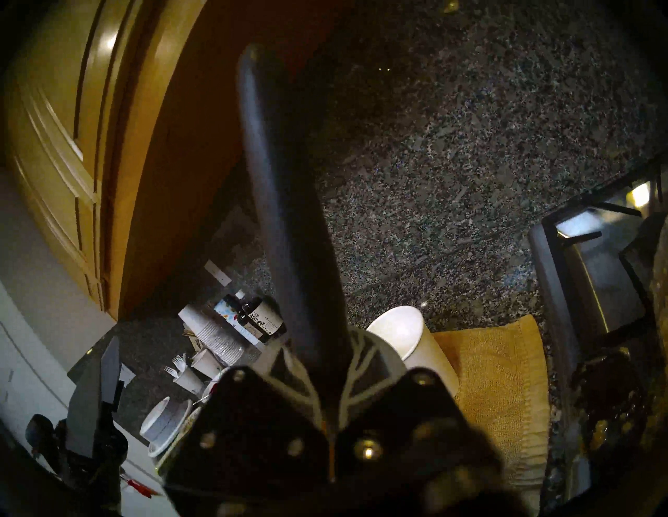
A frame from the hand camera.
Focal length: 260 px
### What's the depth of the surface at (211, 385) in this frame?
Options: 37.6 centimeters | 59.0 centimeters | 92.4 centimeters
92.4 centimeters

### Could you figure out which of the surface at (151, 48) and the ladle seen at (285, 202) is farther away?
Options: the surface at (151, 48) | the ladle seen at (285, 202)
the surface at (151, 48)

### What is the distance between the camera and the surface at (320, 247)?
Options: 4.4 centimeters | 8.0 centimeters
8.0 centimeters

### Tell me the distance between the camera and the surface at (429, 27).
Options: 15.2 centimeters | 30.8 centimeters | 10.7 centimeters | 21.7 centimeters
30.8 centimeters

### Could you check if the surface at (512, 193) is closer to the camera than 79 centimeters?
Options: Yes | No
Yes

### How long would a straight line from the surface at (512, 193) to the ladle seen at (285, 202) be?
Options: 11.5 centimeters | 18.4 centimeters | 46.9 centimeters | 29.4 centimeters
46.9 centimeters

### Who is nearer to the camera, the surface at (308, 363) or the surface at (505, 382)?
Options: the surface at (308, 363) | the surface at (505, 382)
the surface at (308, 363)

